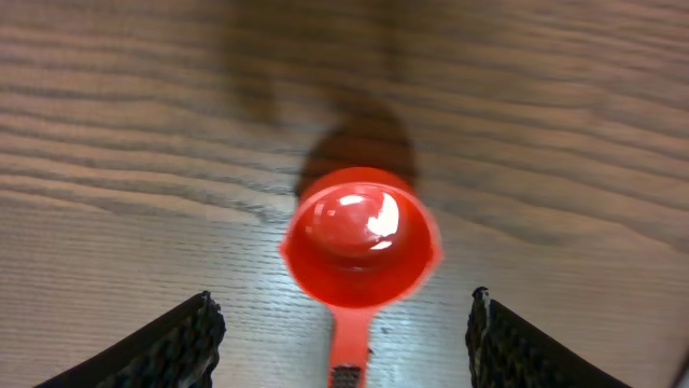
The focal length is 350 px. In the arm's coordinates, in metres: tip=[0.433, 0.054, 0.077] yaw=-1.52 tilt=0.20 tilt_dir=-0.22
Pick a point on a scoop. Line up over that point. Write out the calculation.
Scoop: pixel (361, 243)
Where the gripper would land: (337, 220)
Gap right in the image ≈ 0.012 m
Gap up in the image ≈ -0.012 m
Image right, in the arm's axes = (cos(yaw), sin(yaw)) = (cos(-1.52), sin(-1.52)) = (0.051, -0.999)
Image up, in the arm's axes = (-sin(yaw), cos(yaw)) = (0.999, 0.051)
Move = gap right × image right + gap up × image up = 0.012 × (0.051, -0.999) + (-0.012) × (0.999, 0.051) = (-0.011, -0.013) m
Target = tip + move = (0.433, 0.054) + (-0.011, -0.013) = (0.422, 0.041) m
Length of the move = √((-0.011)² + (-0.013)²) = 0.017 m
Lined up before moving (within 0.02 m)? 0.017 < 0.02, so yes
